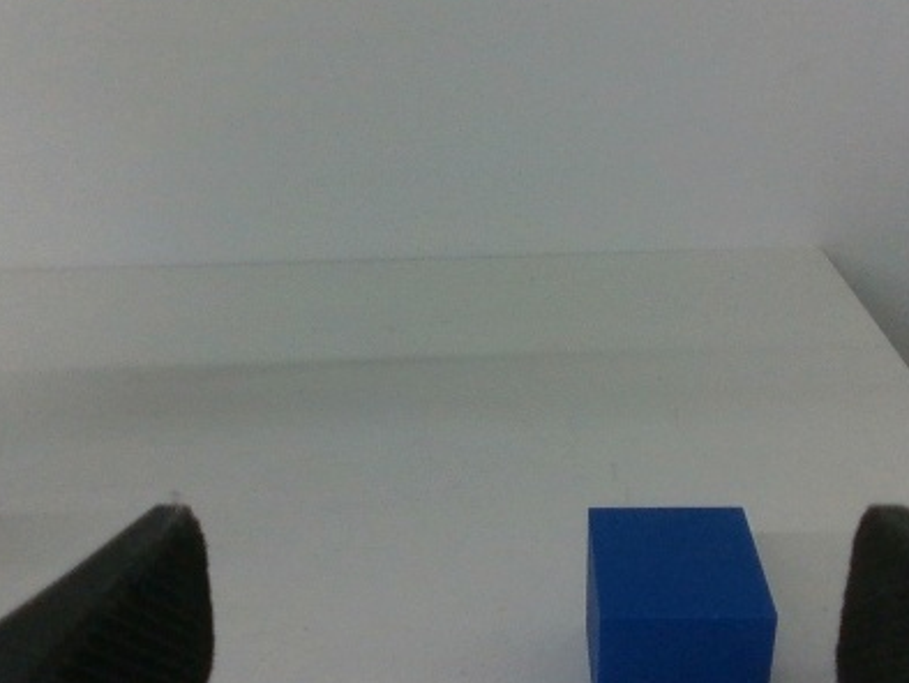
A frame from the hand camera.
What's the straight-line gap from fingertip to the blue cube?
19.2 cm
